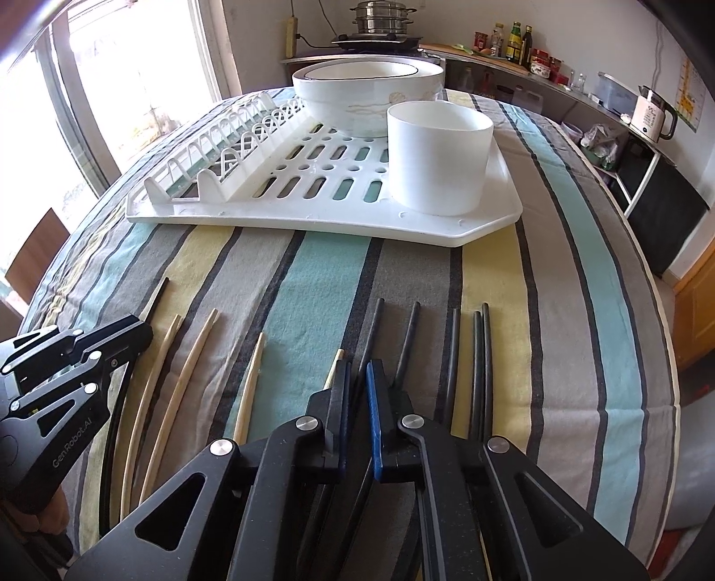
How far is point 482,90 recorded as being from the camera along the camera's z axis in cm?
93.9

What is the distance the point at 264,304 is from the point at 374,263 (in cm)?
6.8

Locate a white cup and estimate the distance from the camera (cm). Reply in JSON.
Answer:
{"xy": [438, 156], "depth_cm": 13.1}

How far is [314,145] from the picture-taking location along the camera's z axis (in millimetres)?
242

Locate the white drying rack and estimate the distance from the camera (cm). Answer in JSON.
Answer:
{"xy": [313, 219], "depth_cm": 16.3}

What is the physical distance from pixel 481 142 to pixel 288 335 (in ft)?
0.491

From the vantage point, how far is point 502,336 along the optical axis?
0.132 metres

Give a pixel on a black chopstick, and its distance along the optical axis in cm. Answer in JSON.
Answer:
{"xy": [374, 324], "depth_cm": 14.0}

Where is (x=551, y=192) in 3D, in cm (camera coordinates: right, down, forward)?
(18.9, -10.4, 20.1)

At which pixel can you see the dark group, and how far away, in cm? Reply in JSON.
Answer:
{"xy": [478, 357], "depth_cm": 12.6}

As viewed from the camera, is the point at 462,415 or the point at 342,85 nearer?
the point at 462,415

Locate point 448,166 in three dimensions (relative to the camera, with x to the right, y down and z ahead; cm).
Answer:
(5.2, -7.5, 13.5)

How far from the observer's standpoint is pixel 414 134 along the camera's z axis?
12.7 centimetres

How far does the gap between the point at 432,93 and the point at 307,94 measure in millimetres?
113

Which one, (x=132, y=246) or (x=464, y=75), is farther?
(x=464, y=75)

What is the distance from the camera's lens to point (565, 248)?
0.538ft

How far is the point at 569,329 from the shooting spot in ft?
0.426

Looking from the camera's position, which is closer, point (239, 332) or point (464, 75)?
point (239, 332)

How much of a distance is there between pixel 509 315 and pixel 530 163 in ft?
0.696

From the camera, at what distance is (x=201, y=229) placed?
19.2cm

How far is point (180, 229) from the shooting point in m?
0.196
